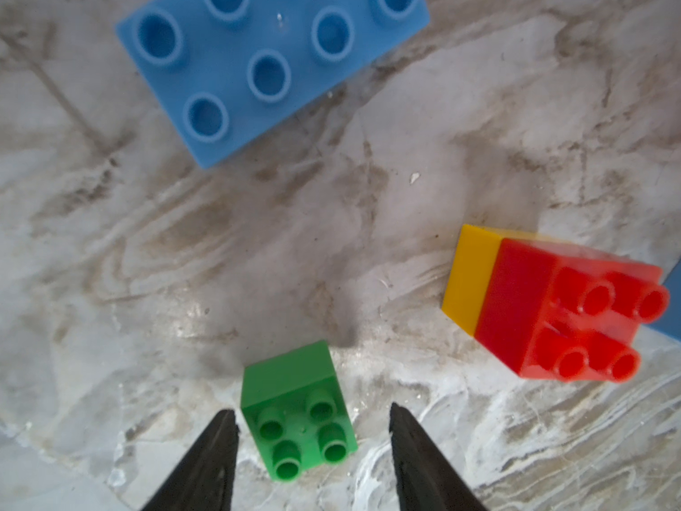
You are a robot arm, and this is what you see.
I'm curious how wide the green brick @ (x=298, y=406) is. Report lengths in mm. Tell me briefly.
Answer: The true width of the green brick @ (x=298, y=406) is 30 millimeters.
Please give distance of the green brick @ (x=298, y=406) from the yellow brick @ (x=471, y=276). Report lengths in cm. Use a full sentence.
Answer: The direct distance between the green brick @ (x=298, y=406) and the yellow brick @ (x=471, y=276) works out to 6.8 centimeters.
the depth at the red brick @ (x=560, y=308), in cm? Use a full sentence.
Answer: The distance from the camera to the red brick @ (x=560, y=308) is 7.8 centimeters.
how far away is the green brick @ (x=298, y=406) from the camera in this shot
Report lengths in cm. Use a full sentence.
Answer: The green brick @ (x=298, y=406) has a depth from the camera of 9.5 centimeters.
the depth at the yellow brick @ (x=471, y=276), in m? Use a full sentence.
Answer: The distance from the camera to the yellow brick @ (x=471, y=276) is 0.100 meters.
